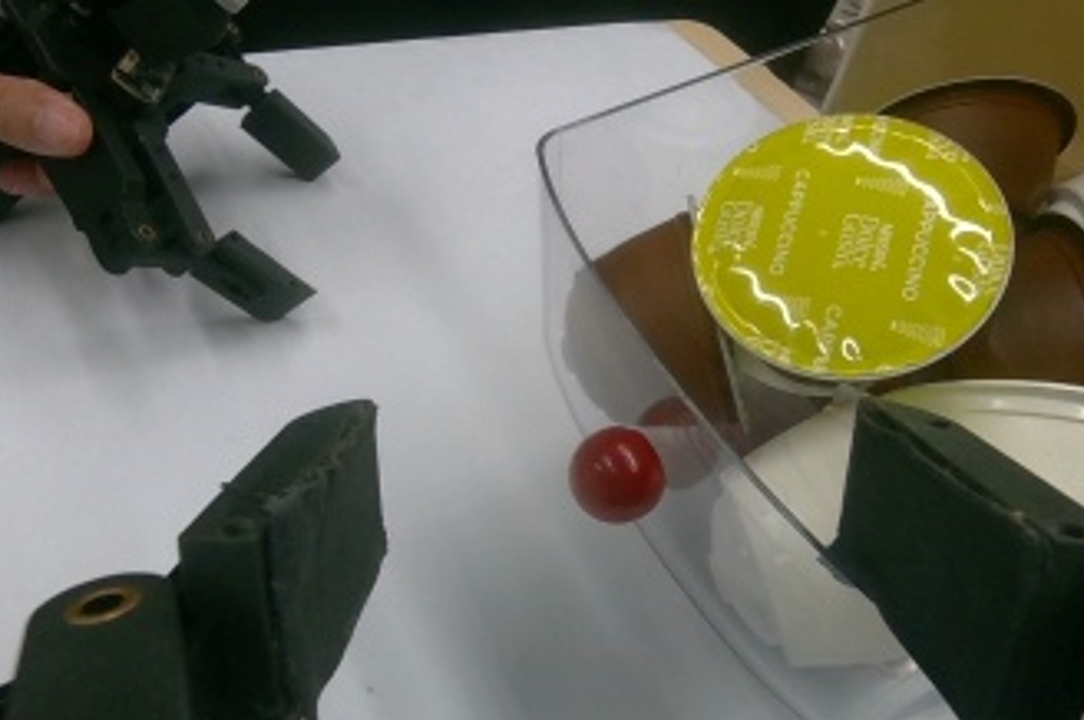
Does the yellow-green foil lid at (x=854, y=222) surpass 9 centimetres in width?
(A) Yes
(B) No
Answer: (B)
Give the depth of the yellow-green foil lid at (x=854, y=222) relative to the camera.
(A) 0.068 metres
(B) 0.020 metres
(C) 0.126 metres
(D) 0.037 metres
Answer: (C)
